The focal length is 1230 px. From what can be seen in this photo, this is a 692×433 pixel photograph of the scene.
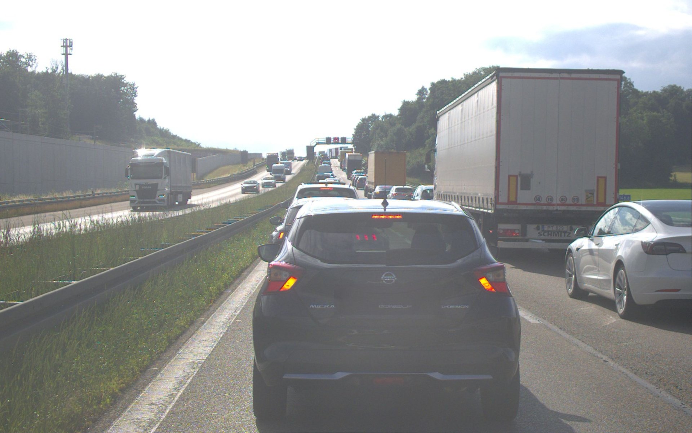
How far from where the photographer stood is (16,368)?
8.21 meters

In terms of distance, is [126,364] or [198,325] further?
[198,325]

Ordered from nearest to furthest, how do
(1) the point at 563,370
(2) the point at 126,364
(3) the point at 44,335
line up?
(3) the point at 44,335, (2) the point at 126,364, (1) the point at 563,370

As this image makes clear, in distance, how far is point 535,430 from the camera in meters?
7.82

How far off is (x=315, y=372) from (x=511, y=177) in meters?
18.1

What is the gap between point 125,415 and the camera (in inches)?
334

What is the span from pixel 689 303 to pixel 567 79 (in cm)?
1179

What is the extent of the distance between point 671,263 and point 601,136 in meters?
11.4

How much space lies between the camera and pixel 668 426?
8.15 metres

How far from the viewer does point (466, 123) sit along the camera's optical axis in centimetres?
3281

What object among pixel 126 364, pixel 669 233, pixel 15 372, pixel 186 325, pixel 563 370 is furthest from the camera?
pixel 669 233

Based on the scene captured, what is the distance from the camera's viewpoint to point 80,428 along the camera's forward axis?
7900 mm

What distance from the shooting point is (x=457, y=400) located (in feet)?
24.8

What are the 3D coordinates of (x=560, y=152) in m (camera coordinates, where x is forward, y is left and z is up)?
(25.00, -4.38, 1.20)

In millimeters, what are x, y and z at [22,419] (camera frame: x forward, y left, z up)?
(6980, 1815, -1162)

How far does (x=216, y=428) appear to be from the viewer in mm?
8008

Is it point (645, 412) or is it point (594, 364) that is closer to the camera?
point (645, 412)

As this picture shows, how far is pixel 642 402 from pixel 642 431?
1.08 m

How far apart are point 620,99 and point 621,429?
17.8m

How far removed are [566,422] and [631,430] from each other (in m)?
0.42

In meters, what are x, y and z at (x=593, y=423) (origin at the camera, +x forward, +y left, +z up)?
(8.25, -1.67, -1.40)

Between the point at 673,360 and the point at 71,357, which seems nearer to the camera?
the point at 71,357

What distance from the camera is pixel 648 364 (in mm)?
11127
